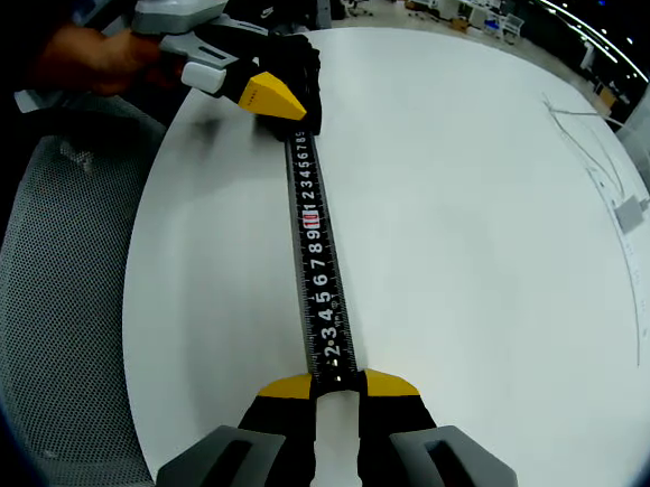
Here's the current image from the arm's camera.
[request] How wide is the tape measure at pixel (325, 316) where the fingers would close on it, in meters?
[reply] 0.022 meters
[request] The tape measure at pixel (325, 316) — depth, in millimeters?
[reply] 115 millimeters
